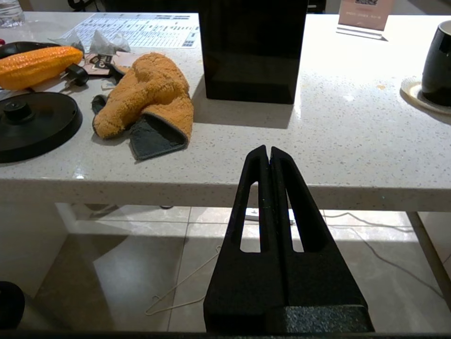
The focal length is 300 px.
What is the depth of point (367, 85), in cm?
49.7
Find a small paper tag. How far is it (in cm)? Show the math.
Position in the image: (364, 13)
Edges: (339, 15), (388, 15)
Apparent span = 388 - 339 = 49 px
Physical span ≈ 10.3 cm
Depth = focal length * physical span / apparent span = 300 * 10.3 / 49 = 63.1 cm
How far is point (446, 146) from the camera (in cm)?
38.0
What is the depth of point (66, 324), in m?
1.081
